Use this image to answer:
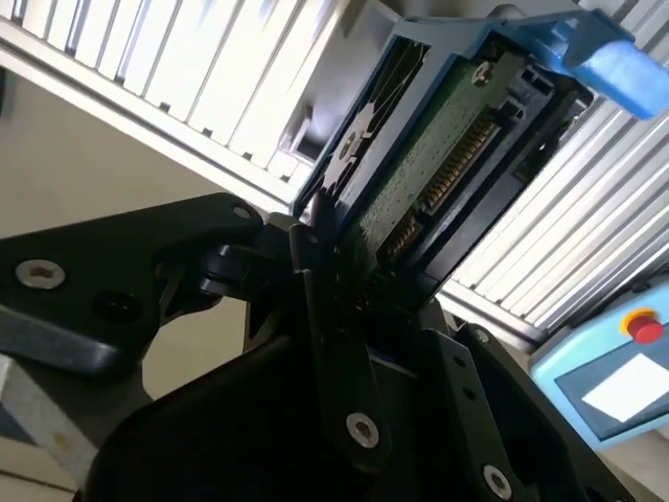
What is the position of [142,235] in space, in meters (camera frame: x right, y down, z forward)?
(-0.040, -0.003, 0.086)

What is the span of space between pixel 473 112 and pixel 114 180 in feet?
4.50

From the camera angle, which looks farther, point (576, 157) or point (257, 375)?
point (576, 157)

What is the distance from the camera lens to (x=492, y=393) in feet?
0.34

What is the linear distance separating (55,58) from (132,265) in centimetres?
36.2

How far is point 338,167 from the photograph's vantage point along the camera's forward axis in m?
0.17

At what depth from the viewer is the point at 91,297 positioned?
0.222 ft

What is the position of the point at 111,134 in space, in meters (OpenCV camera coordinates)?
(-0.640, -0.331, 1.189)

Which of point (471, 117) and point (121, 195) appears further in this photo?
point (121, 195)

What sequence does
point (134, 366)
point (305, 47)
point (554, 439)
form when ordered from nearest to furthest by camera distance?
point (134, 366) < point (554, 439) < point (305, 47)

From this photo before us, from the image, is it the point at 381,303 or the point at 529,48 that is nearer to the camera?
the point at 529,48

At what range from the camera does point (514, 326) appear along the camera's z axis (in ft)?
1.58

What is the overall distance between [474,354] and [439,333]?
16mm

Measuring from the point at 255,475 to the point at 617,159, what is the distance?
43.9 centimetres

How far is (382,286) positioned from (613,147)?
37.6 centimetres

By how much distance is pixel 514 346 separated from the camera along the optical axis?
1.630ft

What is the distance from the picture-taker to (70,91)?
1.145ft

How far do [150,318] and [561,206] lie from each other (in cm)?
42.6

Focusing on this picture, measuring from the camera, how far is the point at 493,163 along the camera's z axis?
0.308ft

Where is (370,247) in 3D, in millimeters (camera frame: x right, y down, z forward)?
(11, 0, 115)

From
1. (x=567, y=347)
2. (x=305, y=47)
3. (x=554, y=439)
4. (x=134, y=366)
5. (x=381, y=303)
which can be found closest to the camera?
(x=134, y=366)

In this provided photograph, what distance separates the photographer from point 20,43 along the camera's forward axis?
334 millimetres

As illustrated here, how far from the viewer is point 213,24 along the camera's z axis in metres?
0.33
